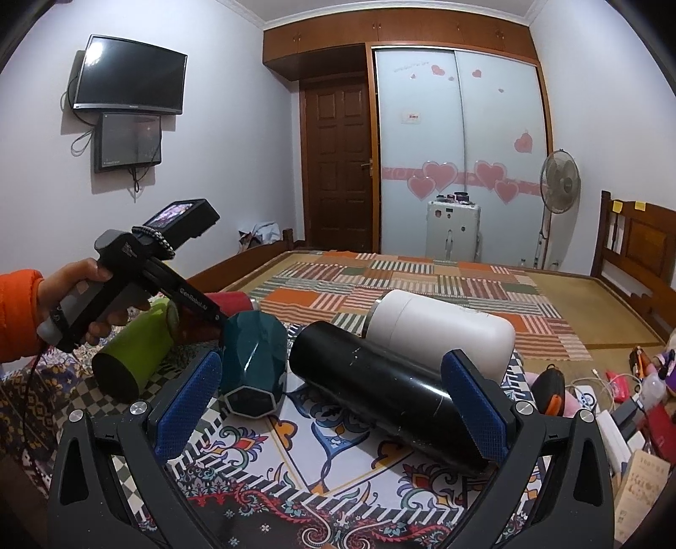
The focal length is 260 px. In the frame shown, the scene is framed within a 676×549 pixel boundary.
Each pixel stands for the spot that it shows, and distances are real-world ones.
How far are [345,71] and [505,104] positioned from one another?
1648 millimetres

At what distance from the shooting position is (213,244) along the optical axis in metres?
1.712

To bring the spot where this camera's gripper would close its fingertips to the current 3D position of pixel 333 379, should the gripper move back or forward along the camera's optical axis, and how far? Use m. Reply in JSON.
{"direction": "forward", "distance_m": 0.065}

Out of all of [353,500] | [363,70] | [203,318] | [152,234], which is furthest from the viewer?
[363,70]

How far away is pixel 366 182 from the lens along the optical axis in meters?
2.573

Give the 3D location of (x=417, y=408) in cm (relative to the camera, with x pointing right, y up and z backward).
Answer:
(5.6, -8.3, -14.7)

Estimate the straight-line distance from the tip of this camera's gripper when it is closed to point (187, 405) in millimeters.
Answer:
75

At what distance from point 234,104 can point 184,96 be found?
55.9cm

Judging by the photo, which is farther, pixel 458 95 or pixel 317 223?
pixel 317 223

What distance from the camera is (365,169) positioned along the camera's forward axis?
2.529 m

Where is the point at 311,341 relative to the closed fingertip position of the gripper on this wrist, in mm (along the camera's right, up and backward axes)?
(-18, -16, -90)

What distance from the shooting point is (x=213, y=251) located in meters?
1.717

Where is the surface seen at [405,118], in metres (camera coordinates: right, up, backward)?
(0.598, 1.293, -1.741)

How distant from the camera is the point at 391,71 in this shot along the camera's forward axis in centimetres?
160.5

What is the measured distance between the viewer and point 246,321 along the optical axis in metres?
0.237

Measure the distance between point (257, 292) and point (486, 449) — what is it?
94.6 centimetres

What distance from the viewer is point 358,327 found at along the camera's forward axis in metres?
0.702

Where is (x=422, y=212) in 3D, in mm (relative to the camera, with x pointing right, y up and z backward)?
(739, 544, -1971)

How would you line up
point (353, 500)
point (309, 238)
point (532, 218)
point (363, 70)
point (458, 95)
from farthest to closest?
point (309, 238), point (363, 70), point (532, 218), point (458, 95), point (353, 500)

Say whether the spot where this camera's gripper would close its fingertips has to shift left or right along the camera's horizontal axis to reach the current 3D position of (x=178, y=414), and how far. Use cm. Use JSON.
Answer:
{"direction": "left", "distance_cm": 5.4}

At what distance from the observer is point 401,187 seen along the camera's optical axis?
6.443 feet

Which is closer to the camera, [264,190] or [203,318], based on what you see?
[203,318]

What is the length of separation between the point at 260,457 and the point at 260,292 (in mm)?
820

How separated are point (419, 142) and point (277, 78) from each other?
5.488 ft

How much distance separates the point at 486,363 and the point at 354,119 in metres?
2.809

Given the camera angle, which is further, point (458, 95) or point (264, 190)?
point (264, 190)

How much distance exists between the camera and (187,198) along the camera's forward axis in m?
1.414
